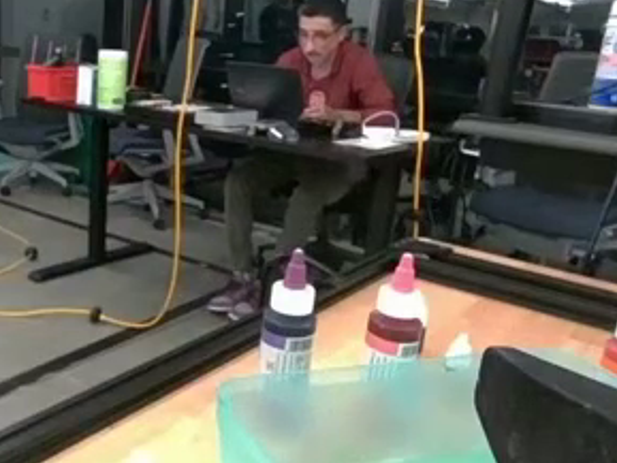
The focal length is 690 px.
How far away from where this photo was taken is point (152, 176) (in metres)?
3.701

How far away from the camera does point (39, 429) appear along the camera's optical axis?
0.395 meters

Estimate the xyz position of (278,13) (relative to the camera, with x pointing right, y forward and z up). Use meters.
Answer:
(-0.174, 3.692, 1.134)

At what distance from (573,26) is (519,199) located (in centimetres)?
77.2

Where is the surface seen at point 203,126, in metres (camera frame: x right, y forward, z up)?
(-0.337, 2.181, 0.330)

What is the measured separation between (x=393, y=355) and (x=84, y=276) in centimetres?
247.9

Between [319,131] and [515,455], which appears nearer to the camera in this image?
[515,455]

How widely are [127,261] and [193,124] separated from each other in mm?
1010

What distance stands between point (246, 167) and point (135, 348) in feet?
2.565

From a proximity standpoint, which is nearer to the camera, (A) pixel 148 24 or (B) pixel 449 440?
(B) pixel 449 440

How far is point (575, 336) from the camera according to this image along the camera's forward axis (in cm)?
78.3

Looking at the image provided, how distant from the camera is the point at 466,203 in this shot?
2.495 m

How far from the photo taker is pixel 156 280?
9.319 feet

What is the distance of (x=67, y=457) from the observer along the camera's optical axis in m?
0.387

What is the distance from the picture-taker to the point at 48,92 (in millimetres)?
2578

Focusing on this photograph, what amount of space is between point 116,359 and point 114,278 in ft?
2.351

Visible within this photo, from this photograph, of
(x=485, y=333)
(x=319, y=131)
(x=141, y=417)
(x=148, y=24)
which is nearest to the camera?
(x=141, y=417)

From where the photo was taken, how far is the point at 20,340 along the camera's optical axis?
213.5 cm

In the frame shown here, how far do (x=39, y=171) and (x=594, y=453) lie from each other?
13.603 ft

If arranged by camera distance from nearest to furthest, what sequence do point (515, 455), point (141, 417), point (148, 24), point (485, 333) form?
point (515, 455) < point (141, 417) < point (485, 333) < point (148, 24)

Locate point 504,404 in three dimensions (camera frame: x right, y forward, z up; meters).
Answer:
(0.028, 0.107, -0.025)

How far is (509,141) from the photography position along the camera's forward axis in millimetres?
1055

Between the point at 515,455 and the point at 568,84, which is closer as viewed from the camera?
the point at 515,455
